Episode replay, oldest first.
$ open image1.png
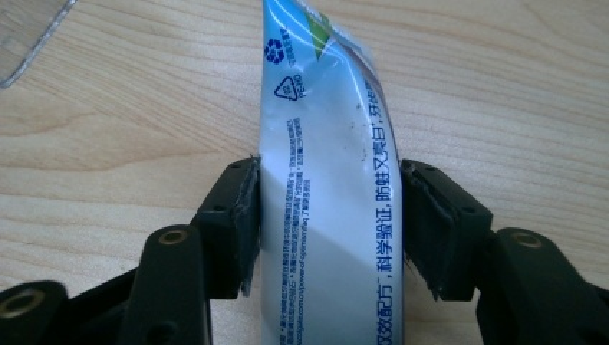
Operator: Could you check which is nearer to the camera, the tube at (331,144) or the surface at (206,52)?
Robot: the tube at (331,144)
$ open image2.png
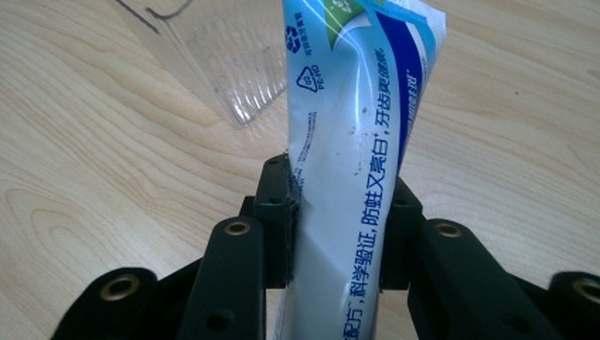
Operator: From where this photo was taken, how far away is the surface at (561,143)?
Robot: about 7.7 in
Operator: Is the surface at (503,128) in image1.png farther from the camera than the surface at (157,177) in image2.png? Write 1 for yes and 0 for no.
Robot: 0
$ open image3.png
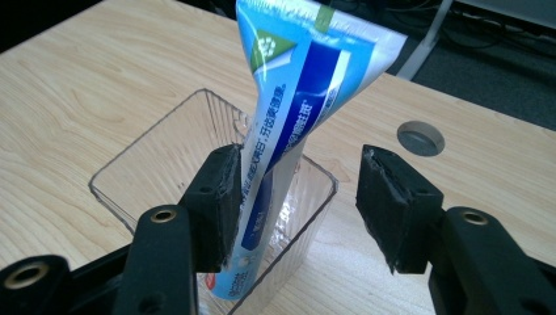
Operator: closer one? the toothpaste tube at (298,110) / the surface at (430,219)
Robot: the surface at (430,219)
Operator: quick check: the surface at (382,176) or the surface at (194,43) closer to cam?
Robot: the surface at (382,176)
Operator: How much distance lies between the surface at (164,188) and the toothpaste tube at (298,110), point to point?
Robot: about 5.7 in
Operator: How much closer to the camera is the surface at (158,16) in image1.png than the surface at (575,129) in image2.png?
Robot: 2.6 in
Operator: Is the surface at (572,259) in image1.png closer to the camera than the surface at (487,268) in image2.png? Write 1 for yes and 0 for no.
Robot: 0
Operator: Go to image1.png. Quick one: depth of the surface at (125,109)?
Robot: about 4.9 in
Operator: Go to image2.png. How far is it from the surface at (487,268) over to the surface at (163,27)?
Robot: about 5.7 in
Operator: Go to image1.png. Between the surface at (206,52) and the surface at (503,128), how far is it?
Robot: about 4.7 in
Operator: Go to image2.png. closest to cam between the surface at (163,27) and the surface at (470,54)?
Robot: the surface at (163,27)
